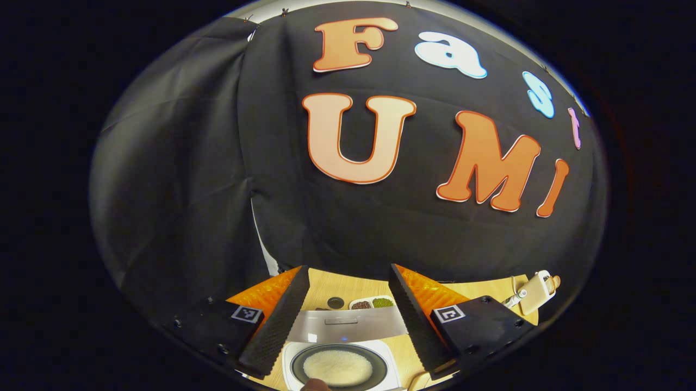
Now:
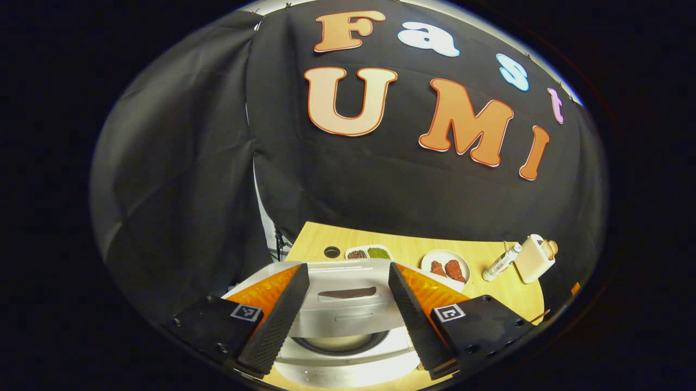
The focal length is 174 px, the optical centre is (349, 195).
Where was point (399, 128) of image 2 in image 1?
[414, 175]
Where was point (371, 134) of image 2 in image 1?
[382, 182]
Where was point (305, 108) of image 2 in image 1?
[305, 147]
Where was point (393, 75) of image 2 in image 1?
[411, 106]
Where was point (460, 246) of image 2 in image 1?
[467, 287]
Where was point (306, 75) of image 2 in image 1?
[305, 103]
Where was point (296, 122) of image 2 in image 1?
[296, 158]
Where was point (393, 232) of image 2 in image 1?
hidden
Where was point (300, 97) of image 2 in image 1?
[299, 129]
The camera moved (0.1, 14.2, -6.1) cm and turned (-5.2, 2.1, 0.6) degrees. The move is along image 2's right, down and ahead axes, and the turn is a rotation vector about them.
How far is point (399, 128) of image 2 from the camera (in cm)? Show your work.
In image 1: (414, 175)
Lens distortion: too large to triangulate
Estimated depth ≈ 51.0 cm
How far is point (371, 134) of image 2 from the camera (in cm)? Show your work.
In image 1: (382, 182)
Lens distortion: too large to triangulate
Estimated depth ≈ 54.4 cm
